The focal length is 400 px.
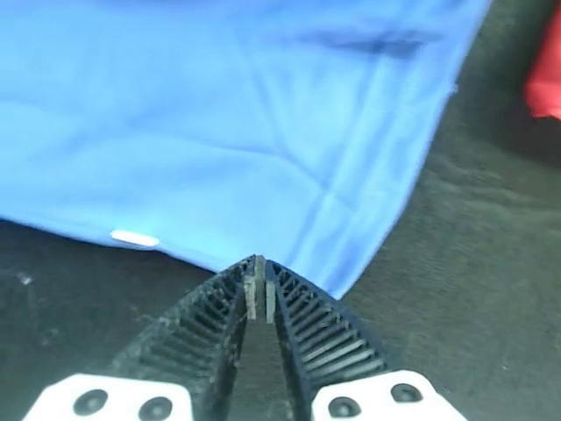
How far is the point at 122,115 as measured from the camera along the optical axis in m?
0.178

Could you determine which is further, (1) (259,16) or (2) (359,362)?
(1) (259,16)

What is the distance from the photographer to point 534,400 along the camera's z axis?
199 mm

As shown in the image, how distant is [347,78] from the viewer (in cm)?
17.3

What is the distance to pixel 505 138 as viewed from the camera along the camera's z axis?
0.176 meters

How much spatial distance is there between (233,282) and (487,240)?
0.426 ft

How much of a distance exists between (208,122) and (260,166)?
30mm

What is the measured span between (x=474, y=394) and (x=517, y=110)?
0.451 feet

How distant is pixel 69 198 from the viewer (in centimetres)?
18.4

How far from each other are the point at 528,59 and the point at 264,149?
0.119 m

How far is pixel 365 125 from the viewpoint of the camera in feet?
0.579

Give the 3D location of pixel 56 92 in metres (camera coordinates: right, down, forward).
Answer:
(-0.097, -0.050, 0.177)

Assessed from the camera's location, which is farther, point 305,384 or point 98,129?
point 98,129

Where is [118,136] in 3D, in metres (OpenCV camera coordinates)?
(-0.071, -0.031, 0.180)

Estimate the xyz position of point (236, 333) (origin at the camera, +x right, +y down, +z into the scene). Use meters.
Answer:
(-0.010, 0.033, 0.103)

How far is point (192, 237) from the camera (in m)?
0.188

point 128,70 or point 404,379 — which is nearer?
point 404,379

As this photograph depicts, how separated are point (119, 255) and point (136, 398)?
5.05 inches

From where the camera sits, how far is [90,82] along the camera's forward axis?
6.92 inches

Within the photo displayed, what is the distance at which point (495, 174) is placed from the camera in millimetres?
179

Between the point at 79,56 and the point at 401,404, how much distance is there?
179mm
